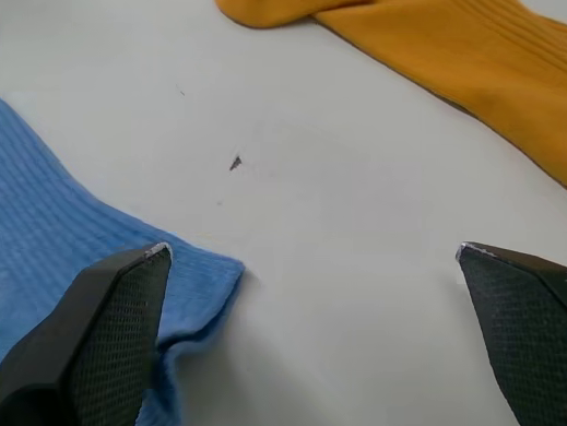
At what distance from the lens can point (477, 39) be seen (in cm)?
16.5

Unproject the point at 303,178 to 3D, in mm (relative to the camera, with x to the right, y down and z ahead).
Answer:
(7, -12, 147)

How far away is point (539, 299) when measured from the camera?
72mm

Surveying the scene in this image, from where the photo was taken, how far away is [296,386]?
112 mm

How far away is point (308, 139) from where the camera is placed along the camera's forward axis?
0.510ft

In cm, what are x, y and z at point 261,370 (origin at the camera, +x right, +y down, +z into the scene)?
(-0.6, 4.2, 11.4)

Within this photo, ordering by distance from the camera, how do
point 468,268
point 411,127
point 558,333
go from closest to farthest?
point 558,333 < point 468,268 < point 411,127

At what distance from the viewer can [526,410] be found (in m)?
0.075

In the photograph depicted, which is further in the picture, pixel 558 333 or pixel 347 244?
pixel 347 244

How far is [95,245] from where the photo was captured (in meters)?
0.137

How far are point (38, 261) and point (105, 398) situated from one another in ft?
0.290

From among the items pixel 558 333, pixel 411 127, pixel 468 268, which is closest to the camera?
pixel 558 333

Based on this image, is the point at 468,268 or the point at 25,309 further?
the point at 25,309

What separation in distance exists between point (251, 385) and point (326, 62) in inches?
4.99

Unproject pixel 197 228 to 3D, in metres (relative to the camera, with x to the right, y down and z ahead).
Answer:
(-0.028, 0.005, 0.138)

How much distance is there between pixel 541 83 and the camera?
0.504ft

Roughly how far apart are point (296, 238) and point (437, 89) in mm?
83

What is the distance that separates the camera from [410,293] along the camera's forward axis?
0.121 metres

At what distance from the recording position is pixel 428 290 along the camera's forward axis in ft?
0.396

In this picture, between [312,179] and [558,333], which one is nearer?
[558,333]

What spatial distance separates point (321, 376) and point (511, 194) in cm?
8.3

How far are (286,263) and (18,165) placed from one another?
109 mm

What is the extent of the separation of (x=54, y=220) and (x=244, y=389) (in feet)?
0.284
